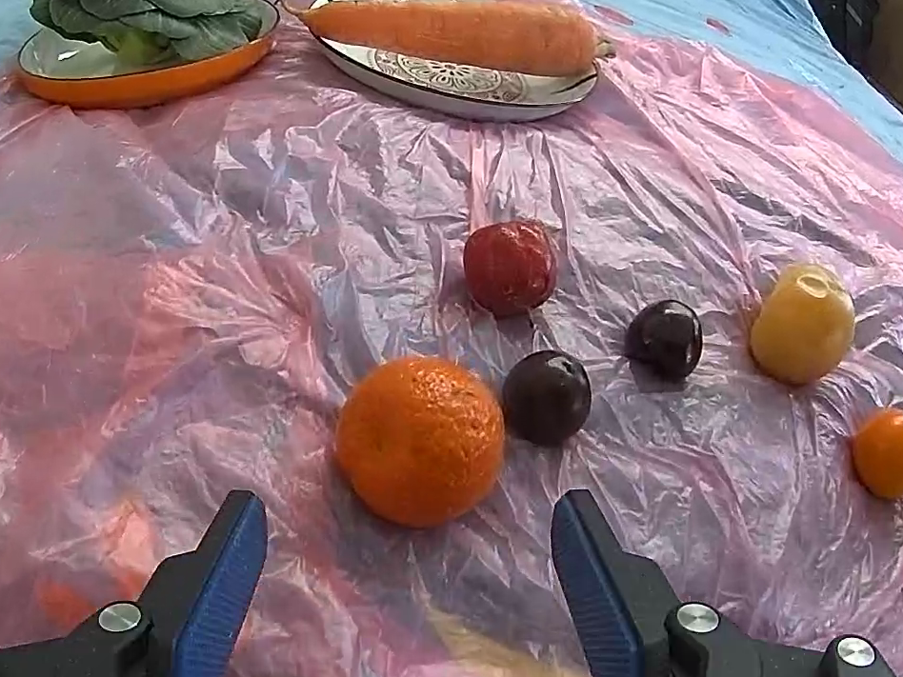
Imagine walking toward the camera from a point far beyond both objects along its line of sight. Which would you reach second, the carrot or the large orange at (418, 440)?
The large orange
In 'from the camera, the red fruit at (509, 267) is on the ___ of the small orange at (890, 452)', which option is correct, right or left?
Left
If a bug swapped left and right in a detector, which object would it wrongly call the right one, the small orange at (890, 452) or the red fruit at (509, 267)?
The red fruit
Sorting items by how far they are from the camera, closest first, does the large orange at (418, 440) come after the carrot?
No
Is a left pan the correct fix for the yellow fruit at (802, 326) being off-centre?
No
